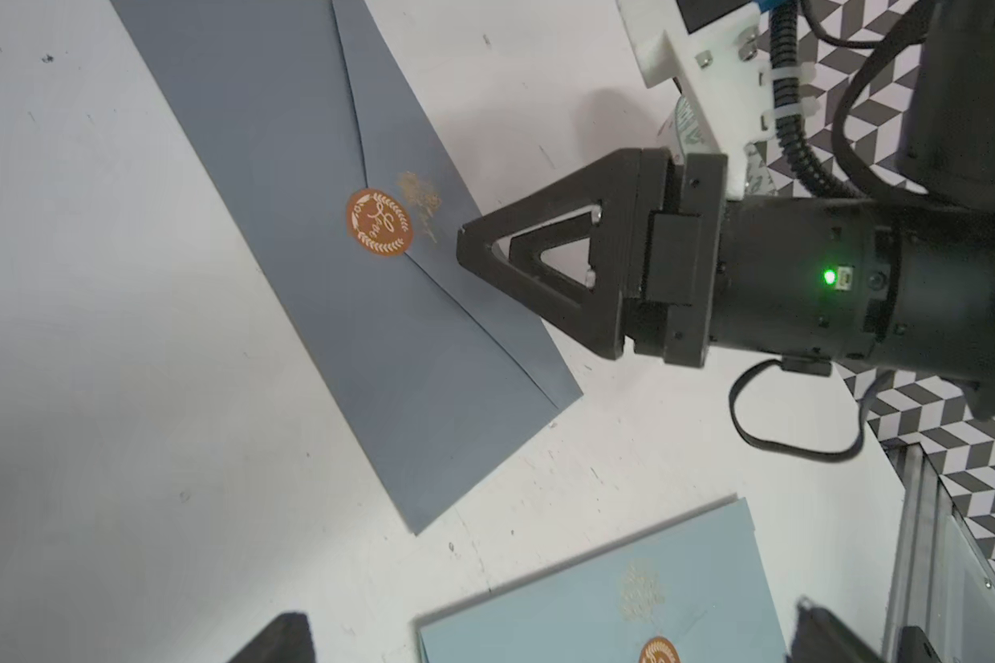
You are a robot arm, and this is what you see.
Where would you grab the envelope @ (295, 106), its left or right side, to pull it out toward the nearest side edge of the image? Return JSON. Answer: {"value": "left"}
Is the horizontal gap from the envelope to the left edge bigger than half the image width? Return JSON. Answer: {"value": "no"}
